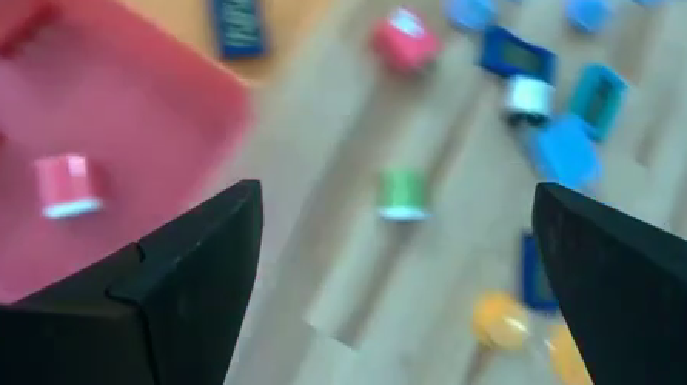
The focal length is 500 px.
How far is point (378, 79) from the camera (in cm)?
39.4
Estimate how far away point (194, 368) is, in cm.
7.3
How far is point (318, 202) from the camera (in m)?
0.367
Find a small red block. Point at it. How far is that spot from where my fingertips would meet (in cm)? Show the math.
Where the fingertips would meet: pixel (398, 213), depth ≈ 11.0 cm
Small red block: pixel (67, 173), depth ≈ 29.8 cm
Forward = object depth − fingertip depth = 29.8 − 11.0 = 18.8 cm
Right of the fingertips ≈ -18.2 cm
Down from the fingertips ≈ 0.9 cm
Straight-line distance = √(forward² + right² + down²) = √(18.8² + (-18.2)² + 0.9²) = 26.2 cm
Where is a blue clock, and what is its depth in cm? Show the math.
Position in the image: (601, 88)
Edges: (574, 92), (618, 111)
Size in pixels = √((618 − 574)² + (111 − 92)²) = 48 px
Real size ≈ 4.4 cm
Depth = focal length × real size ÷ size in pixels = 500 × 4.4 ÷ 48 = 45.8 cm
